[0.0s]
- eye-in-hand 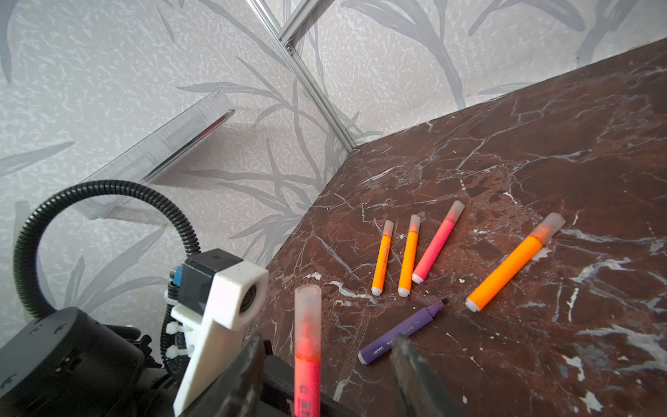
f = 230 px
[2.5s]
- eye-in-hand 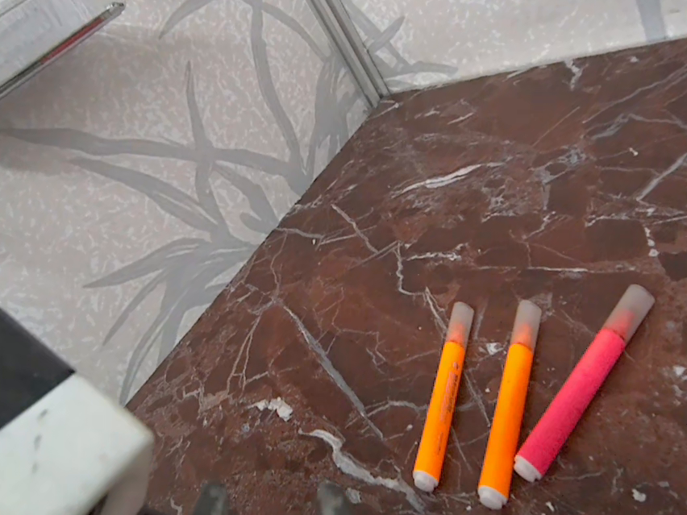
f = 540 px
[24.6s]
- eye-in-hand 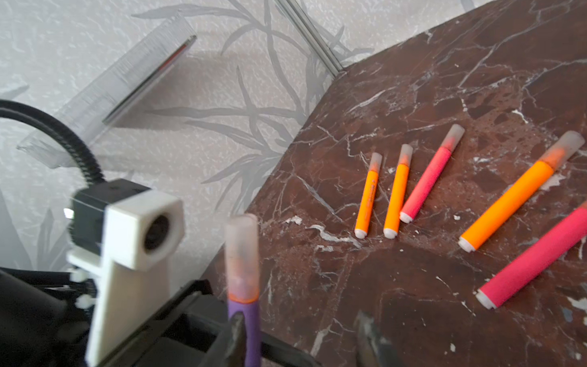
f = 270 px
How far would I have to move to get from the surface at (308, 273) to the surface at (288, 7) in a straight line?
Best guess: 68.9 cm.

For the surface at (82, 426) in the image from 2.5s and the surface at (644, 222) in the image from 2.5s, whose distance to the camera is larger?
Looks like the surface at (644, 222) in the image from 2.5s.

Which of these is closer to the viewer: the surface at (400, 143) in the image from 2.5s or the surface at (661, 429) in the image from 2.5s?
I'd say the surface at (661, 429) in the image from 2.5s.

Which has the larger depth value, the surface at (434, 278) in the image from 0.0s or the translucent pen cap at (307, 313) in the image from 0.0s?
The surface at (434, 278) in the image from 0.0s, I'd say.

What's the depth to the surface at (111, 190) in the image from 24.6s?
14.6 cm, roughly.

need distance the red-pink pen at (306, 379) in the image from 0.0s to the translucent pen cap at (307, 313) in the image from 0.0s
About 3.3 cm, straight-line.

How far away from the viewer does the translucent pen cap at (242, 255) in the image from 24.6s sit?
Close to 12.7 cm.

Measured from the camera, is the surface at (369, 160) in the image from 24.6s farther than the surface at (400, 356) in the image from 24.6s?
Yes

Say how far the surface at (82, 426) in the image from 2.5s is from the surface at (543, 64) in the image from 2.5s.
Estimated: 66.2 cm.

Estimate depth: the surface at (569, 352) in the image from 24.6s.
About 17.4 cm from the camera.

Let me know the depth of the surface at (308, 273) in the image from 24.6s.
I'd estimate 38.5 cm.

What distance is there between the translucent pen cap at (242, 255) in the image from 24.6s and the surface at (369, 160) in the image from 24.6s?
Looks like 35.0 cm.

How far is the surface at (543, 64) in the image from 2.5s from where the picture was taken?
Close to 64.8 cm.

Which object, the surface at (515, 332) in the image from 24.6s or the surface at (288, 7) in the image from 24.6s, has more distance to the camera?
The surface at (288, 7) in the image from 24.6s is more distant.

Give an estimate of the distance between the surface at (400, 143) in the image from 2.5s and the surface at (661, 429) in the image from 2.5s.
Best guess: 45.1 cm.

